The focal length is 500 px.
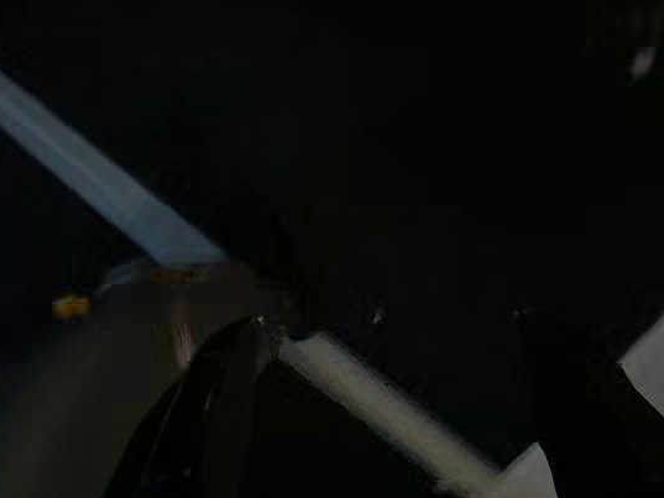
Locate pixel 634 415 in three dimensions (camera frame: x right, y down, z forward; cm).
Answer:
(4.5, 2.5, 7.2)

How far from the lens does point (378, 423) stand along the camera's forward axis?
0.546 m

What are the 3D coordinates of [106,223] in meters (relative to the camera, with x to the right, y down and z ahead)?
(-0.255, -0.029, 0.576)

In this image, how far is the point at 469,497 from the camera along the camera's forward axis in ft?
1.782

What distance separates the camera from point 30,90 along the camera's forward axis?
1.933 ft

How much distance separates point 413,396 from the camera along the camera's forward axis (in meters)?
0.540

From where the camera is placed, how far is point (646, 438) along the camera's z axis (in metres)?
0.068

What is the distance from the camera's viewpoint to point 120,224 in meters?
0.573

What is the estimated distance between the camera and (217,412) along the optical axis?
0.082 metres

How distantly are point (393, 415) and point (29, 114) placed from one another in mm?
537

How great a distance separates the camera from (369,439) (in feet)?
1.796

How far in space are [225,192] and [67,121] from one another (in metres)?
0.206

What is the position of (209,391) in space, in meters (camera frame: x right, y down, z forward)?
(-0.020, 0.023, 0.083)

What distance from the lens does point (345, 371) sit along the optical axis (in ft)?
1.784

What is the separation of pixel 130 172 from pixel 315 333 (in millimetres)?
275

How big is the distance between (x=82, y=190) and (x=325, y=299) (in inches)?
12.00
